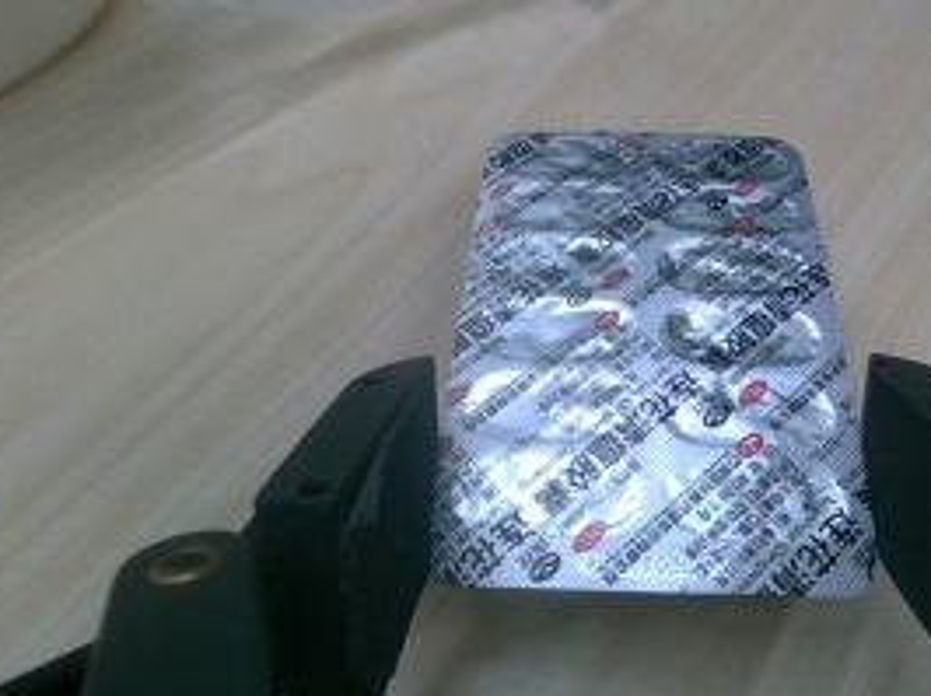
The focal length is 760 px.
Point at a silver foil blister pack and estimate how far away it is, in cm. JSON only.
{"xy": [652, 470], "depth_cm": 9.2}
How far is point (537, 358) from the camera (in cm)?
9.9
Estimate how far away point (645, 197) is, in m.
0.12
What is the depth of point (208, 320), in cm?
13.5
